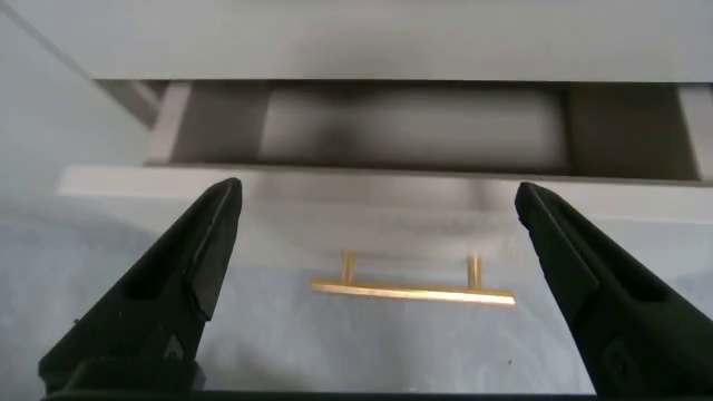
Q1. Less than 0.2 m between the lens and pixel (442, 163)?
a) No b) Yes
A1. a)

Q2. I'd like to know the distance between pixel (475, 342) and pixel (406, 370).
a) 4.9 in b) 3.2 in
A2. a)

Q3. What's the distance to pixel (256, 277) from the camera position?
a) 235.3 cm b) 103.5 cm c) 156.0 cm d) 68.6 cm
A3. d)

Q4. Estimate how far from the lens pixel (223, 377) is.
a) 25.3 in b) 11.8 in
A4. a)

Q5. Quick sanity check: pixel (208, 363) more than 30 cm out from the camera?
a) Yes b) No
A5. a)

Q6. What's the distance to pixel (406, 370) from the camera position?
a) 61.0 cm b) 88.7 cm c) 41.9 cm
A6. a)

